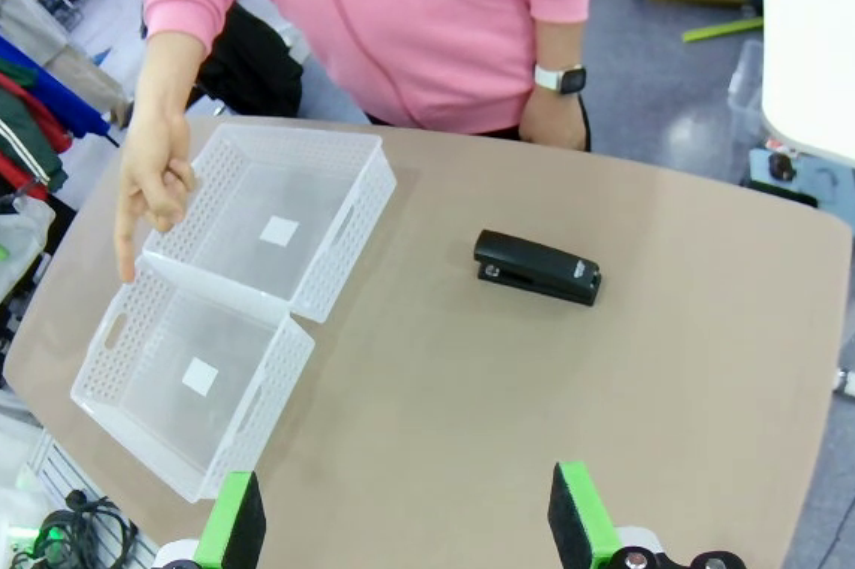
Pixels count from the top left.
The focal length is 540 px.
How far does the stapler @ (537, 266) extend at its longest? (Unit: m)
0.116 m.
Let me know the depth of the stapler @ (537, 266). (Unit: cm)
46.7 cm.
